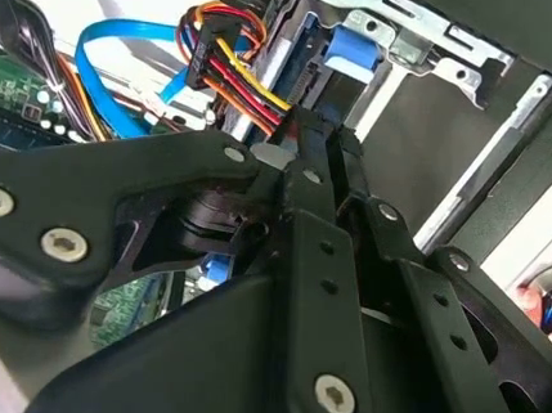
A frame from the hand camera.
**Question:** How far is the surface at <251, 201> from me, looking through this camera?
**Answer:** 11.0 centimeters

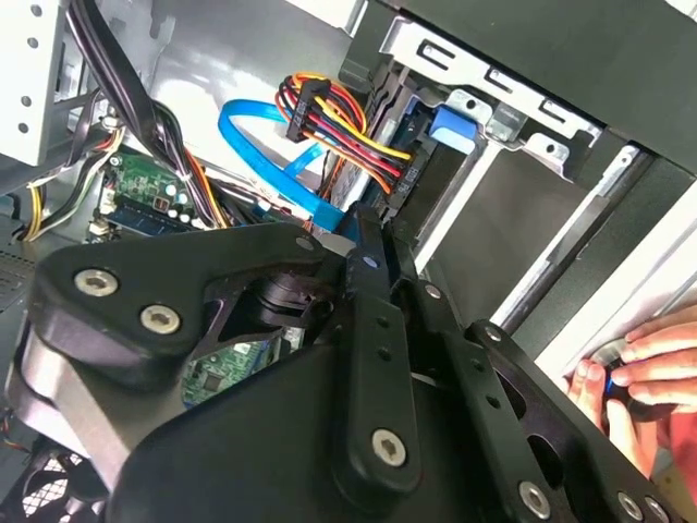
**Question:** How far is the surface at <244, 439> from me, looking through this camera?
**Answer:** 6.1 centimeters

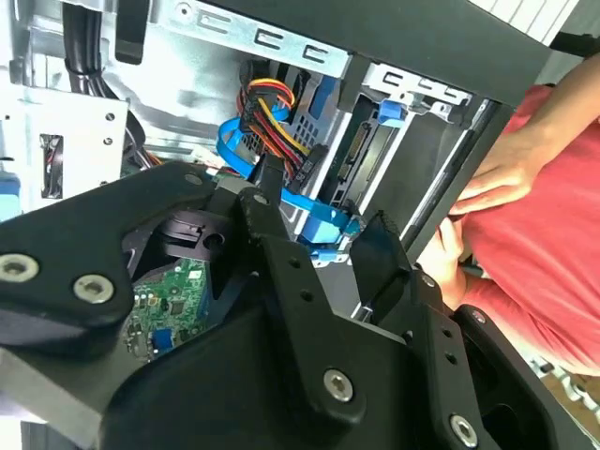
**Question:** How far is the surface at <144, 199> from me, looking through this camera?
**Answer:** 8.8 centimeters

